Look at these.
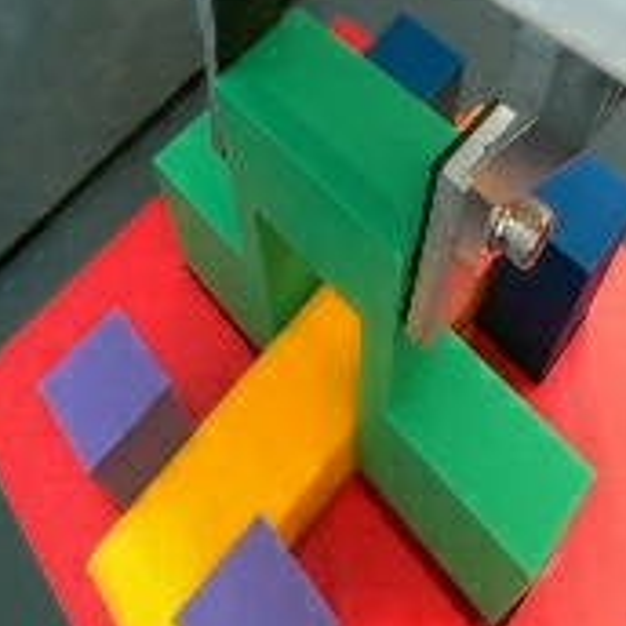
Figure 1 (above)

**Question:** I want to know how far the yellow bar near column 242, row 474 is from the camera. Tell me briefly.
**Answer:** I'd estimate 181 mm.

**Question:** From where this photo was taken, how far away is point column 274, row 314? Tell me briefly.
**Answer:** Roughly 206 mm from the viewpoint.

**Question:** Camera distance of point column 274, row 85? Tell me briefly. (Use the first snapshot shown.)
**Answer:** 146 mm, roughly.

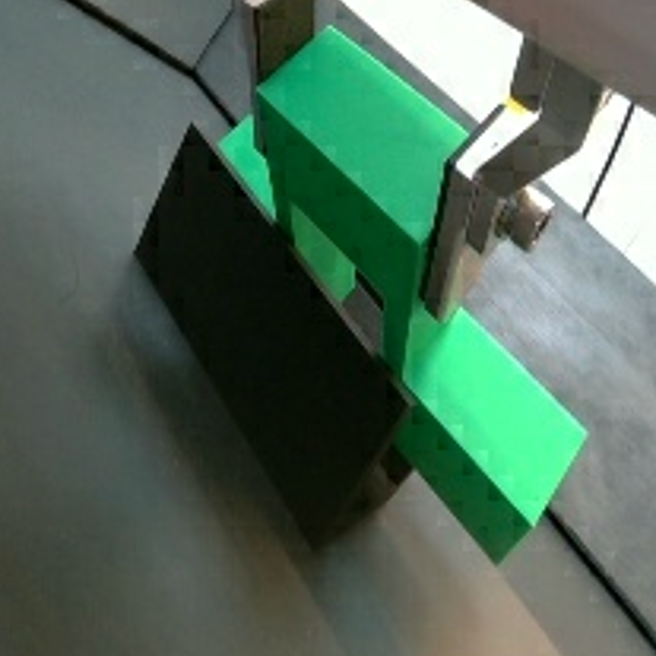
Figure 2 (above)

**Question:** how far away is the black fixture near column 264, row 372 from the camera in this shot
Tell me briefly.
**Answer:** Around 171 mm.

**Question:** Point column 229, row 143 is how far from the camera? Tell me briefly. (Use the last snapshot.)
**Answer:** Roughly 214 mm from the viewpoint.

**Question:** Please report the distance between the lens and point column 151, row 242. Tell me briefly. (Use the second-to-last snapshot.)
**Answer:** That's 256 mm.

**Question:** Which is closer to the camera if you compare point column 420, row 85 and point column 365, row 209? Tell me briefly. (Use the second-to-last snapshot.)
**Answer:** Pretty sure it's point column 365, row 209.

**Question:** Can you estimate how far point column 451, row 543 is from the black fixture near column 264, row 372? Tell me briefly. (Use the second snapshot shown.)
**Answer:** I get 112 mm.

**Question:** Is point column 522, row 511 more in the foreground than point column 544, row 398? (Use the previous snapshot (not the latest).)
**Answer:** yes

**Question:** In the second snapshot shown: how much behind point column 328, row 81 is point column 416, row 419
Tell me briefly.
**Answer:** That's about 26 mm.

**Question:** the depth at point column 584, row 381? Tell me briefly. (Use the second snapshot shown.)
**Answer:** 378 mm.

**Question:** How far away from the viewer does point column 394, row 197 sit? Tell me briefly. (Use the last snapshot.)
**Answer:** Somewhere near 126 mm.

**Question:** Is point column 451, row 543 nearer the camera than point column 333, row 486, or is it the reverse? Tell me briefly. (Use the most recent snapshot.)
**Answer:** Should be point column 333, row 486.

